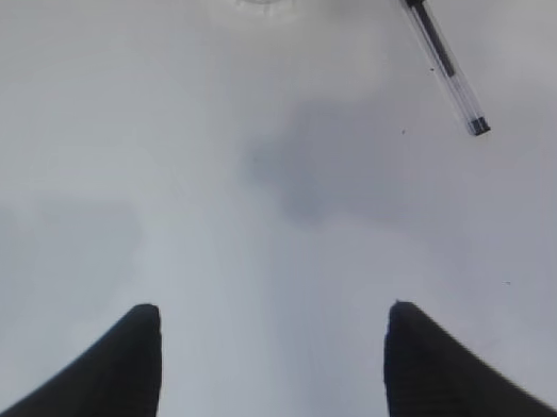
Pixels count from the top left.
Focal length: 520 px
Point 125,142 appears at a camera distance of 281mm.
In this photo, of point 88,395 and point 526,363, the more distant one is point 526,363.
The depth of point 402,4 is 303mm.
